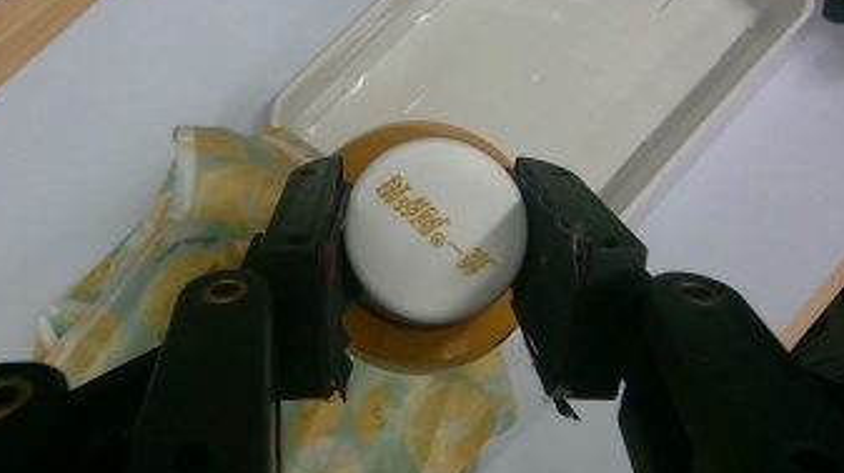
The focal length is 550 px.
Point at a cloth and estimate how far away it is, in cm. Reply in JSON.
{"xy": [406, 434], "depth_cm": 28.7}
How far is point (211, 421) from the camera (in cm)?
5.2
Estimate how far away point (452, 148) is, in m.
0.100
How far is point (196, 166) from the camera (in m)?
0.221
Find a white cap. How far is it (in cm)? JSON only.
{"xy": [434, 216], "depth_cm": 9.6}
